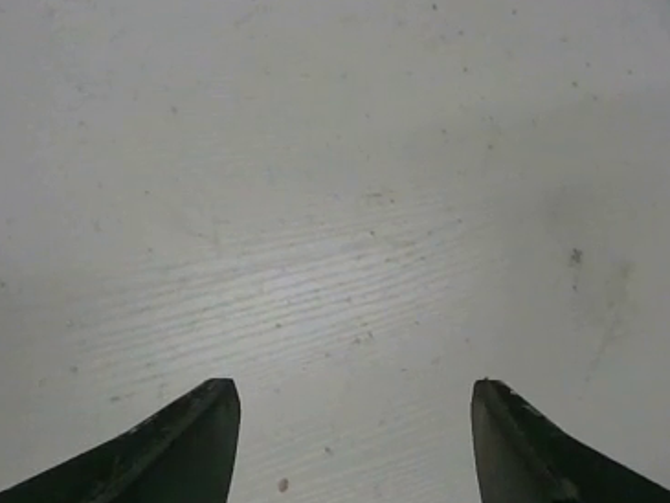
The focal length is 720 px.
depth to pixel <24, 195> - 0.31 metres
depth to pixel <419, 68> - 0.39 metres
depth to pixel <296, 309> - 0.33 metres
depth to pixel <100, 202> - 0.32 metres
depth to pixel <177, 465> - 0.11 metres
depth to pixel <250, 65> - 0.36 metres
